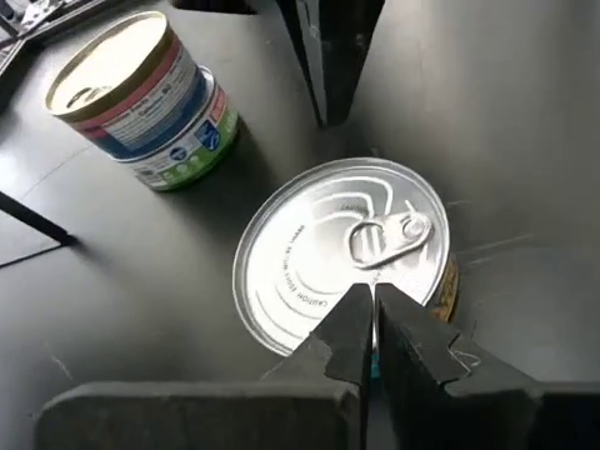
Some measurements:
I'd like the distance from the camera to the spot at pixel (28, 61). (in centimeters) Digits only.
57.6

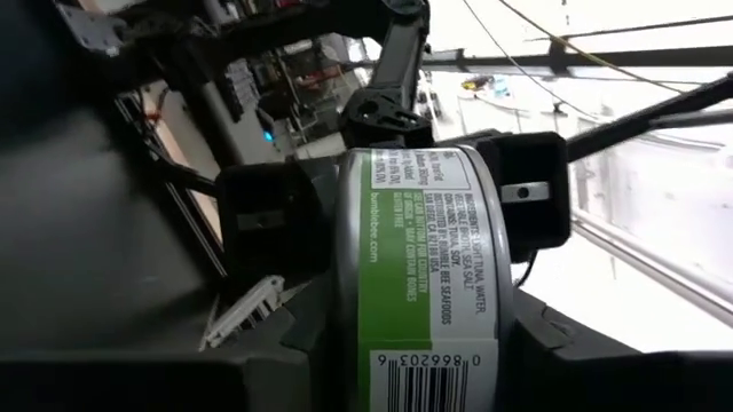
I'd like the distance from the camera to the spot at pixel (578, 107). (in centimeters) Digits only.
379.9

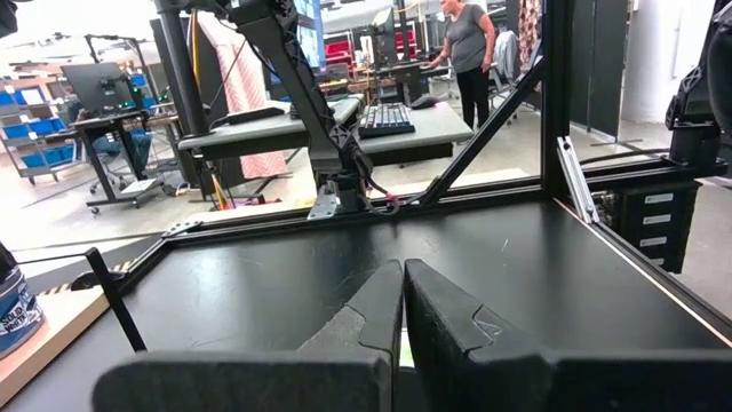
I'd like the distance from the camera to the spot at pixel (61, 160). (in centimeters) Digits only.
475.3

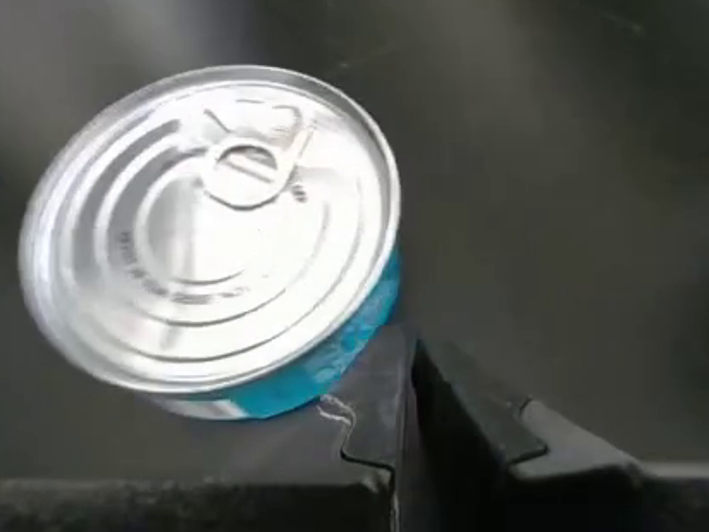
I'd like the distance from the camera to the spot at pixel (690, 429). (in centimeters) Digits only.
12.3

